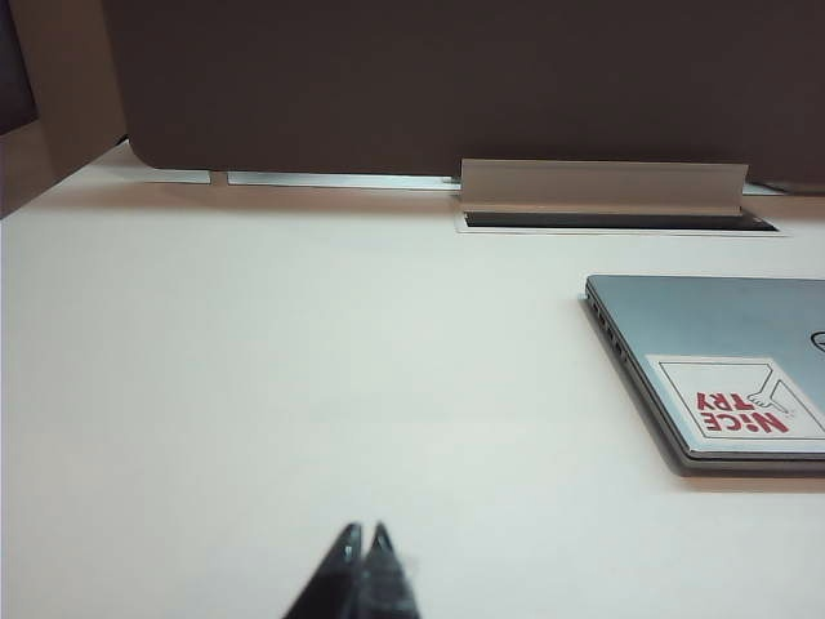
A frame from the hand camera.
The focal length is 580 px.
(1) Which way, and how far, should the hand shift sideways to be centered on the laptop (cm)?
Solution: 22.0 centimeters right
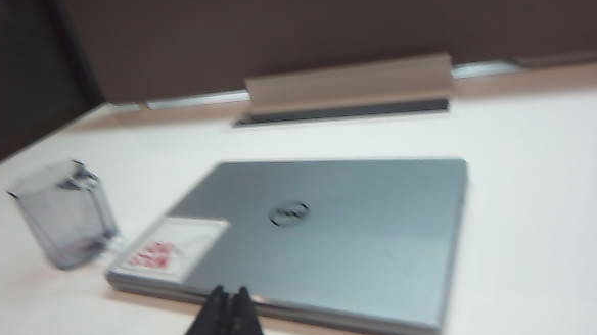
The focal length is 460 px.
(2) Which way, and how far, should the hand shift sideways to be centered on the laptop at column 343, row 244 (cm)?
Solution: 6.5 centimeters right
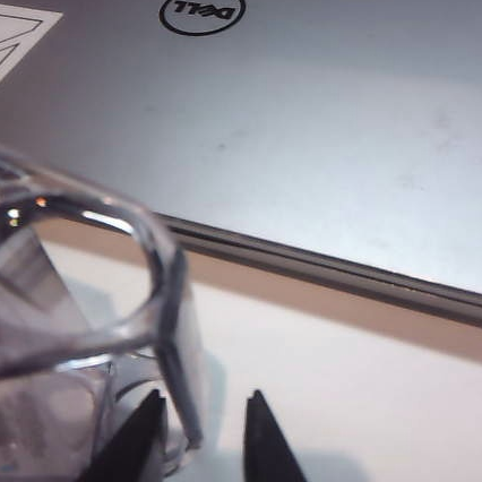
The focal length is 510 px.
(3) Which way, and how far, should the hand shift sideways to be centered on the laptop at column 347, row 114 (cm)?
Solution: 4.1 centimeters right
